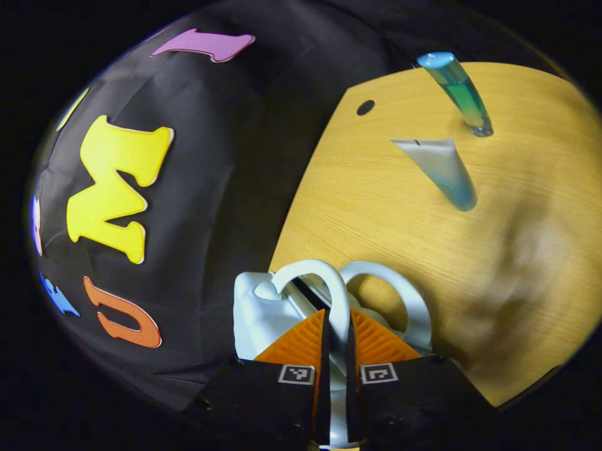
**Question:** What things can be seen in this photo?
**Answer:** There is a table with a blue-capped bottle and a squeeze tube, a pale object with curved handles by the gripper, and a black sheet with colourful letters.

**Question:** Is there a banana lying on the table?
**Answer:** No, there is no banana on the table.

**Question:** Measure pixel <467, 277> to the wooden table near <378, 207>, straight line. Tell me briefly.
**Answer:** roughly 6.7 inches

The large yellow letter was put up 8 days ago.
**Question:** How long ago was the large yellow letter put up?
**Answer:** 8 days ago

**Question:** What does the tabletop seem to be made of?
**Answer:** Wood or wood laminate

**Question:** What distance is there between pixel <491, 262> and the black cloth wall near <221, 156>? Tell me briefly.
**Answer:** About 19.1 inches, straight-line.

